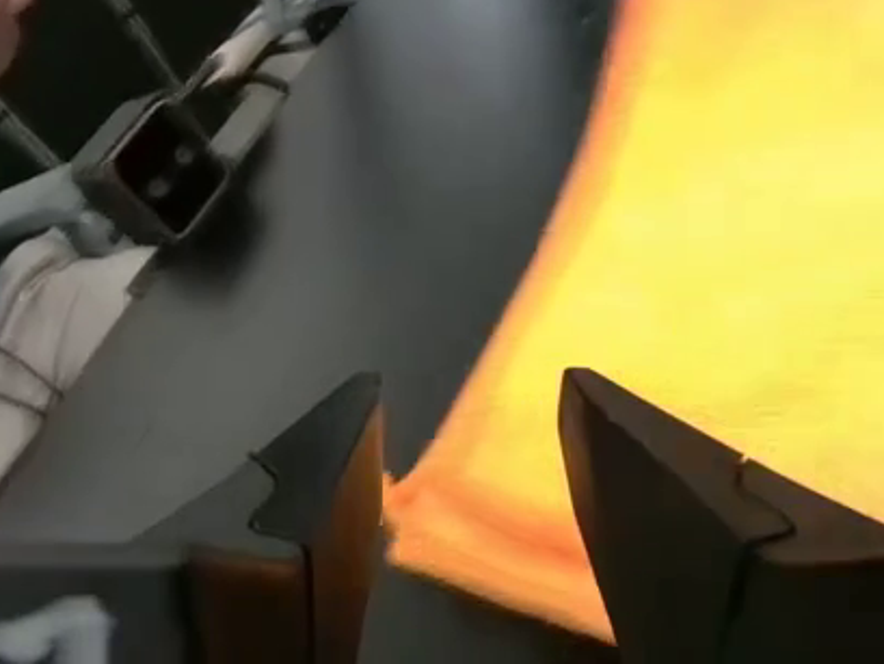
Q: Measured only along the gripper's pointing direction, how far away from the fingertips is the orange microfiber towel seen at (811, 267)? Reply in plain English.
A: The axial distance from the jaws to the orange microfiber towel seen at (811, 267) is 0.051 meters.
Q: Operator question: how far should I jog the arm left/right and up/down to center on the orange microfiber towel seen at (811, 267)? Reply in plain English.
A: The sideways and vertical offset from the gripper's axis to the orange microfiber towel seen at (811, 267) is 0.081 meters to the right and 0.004 meters up.
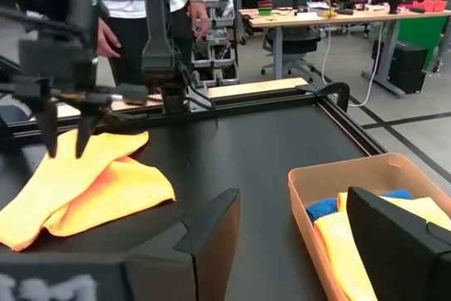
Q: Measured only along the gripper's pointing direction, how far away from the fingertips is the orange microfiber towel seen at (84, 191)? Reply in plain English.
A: The axial distance from the jaws to the orange microfiber towel seen at (84, 191) is 0.283 meters.
